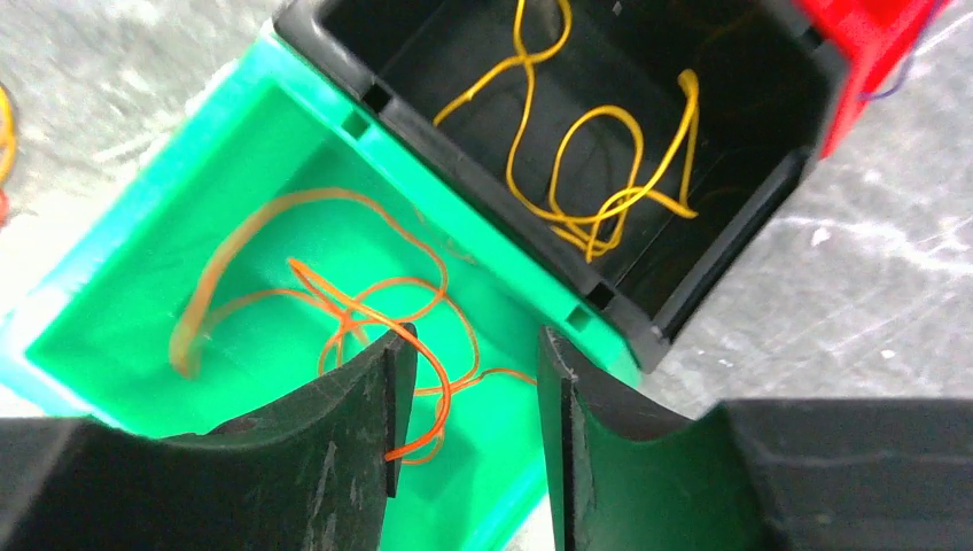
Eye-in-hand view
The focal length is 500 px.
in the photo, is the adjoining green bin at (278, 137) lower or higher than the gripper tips Higher
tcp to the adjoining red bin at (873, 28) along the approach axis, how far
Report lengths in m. 0.08 m
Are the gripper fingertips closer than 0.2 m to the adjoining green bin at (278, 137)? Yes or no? Yes
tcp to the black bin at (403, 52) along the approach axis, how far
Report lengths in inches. 5 in
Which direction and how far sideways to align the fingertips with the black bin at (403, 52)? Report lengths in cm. 3 cm left
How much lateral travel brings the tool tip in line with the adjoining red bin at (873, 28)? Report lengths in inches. 5 in right
